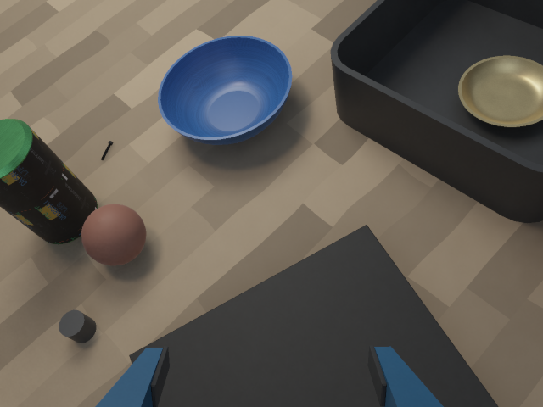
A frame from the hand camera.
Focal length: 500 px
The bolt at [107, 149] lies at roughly 54.8 cm from the camera.
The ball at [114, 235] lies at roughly 43.2 cm from the camera.
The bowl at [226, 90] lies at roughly 55.9 cm from the camera.
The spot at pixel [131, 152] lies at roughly 54.4 cm from the camera.
